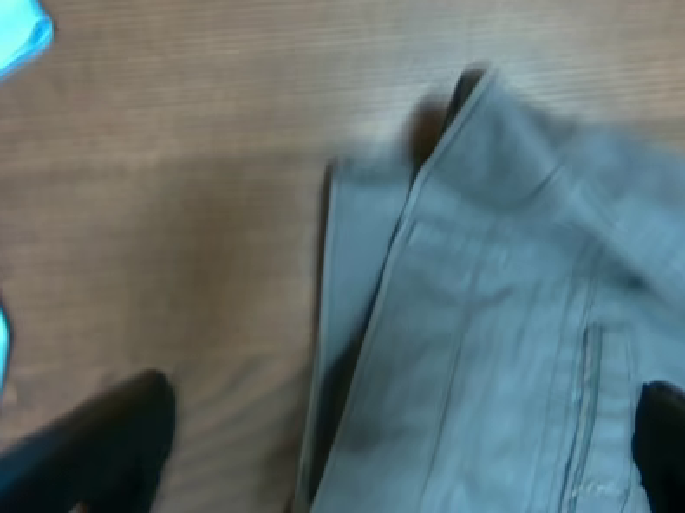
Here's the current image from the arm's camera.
**Question:** How far must the arm move sideways so the gripper is aligned with the grey cloth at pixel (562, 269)?
**Answer:** right by 3 inches

**Question:** What's the range from the camera to the grey cloth?
**Answer:** 10 inches

